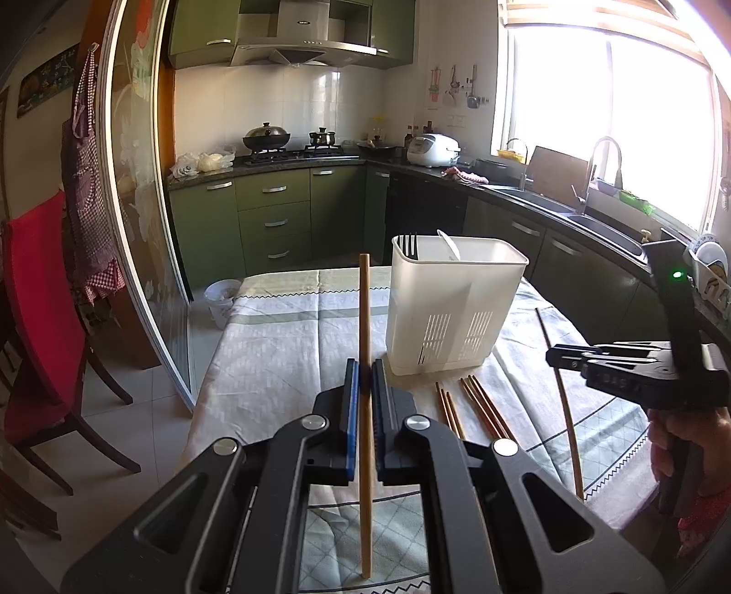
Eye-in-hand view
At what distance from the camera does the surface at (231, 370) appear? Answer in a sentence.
The range from the camera to the surface at (231, 370) is 12.7 in.
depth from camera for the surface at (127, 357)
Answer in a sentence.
The distance between the lens and the surface at (127, 357) is 45.1 in.
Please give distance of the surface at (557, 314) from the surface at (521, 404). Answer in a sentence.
The surface at (557, 314) and the surface at (521, 404) sit about 10.1 in from each other.
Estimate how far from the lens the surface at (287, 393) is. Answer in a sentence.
The distance between the camera and the surface at (287, 393) comes out to 11.9 in.
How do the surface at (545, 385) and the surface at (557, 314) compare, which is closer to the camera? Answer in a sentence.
Of the surface at (545, 385) and the surface at (557, 314), the shallower in depth is the surface at (545, 385).
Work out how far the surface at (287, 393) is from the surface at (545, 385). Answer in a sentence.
Between the surface at (287, 393) and the surface at (545, 385), the distance is 13.2 in.
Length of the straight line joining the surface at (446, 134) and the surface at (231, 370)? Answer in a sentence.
As the crow flies, the surface at (446, 134) to the surface at (231, 370) is 79.2 in.
